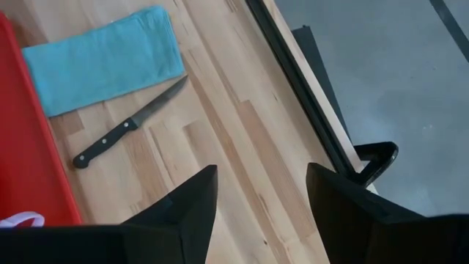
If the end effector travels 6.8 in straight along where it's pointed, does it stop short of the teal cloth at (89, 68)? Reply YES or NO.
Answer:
YES
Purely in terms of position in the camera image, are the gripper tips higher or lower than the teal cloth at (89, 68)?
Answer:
Lower
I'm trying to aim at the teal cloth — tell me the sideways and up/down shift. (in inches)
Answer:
Left by 10 in, up by 1 in
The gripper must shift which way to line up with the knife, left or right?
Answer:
Left
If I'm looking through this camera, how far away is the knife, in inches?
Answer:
14 in
